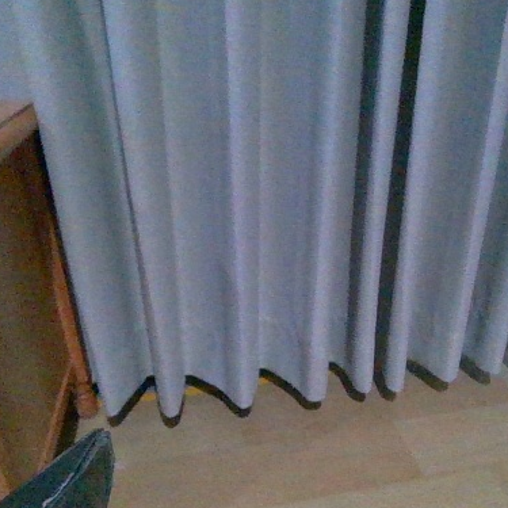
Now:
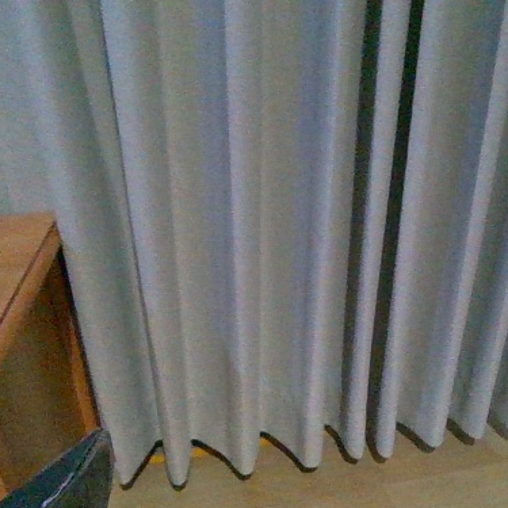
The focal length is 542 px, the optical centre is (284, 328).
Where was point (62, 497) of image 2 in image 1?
on the gripper
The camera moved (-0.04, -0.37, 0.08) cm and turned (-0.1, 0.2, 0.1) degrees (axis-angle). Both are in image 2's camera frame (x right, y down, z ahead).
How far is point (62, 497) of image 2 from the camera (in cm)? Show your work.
Match in image 1: it moves with the camera, so can't triangulate
Depth by eye ~ 8.1 cm
